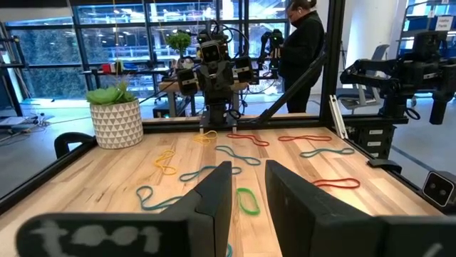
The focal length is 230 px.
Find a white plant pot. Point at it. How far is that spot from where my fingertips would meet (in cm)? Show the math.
Where the fingertips would meet: at (250, 171), depth ~ 11.0 cm
White plant pot: at (116, 118), depth ~ 62.9 cm
Ahead = object depth - fingertip depth = 62.9 - 11.0 = 51.9 cm
Right of the fingertips ~ -31.9 cm
Down from the fingertips ~ -5.4 cm
Distance = sqrt(ahead**2 + right**2 + down**2) = sqrt(51.9**2 + (-31.9)**2 + (-5.4)**2) = 61.2 cm
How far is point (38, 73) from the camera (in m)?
3.860
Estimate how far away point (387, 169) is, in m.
0.495
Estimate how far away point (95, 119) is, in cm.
63.3
